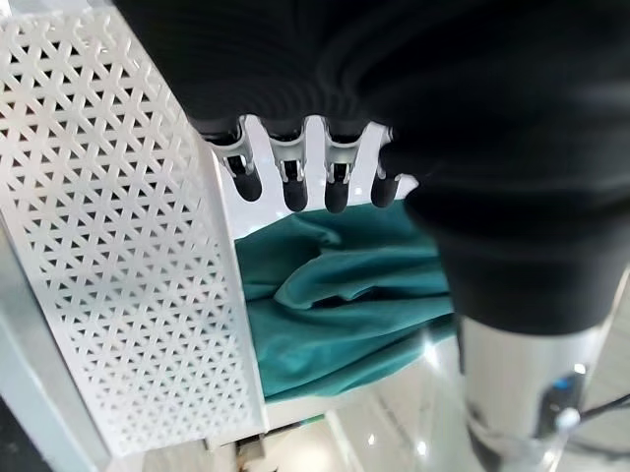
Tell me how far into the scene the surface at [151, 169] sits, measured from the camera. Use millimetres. about 247 millimetres
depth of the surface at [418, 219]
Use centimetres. about 7.7 centimetres
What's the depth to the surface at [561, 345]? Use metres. about 0.077 metres
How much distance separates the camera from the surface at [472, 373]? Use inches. about 3.9 inches
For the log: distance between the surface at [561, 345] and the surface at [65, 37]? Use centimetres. about 31.6 centimetres
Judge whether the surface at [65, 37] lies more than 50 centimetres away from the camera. no
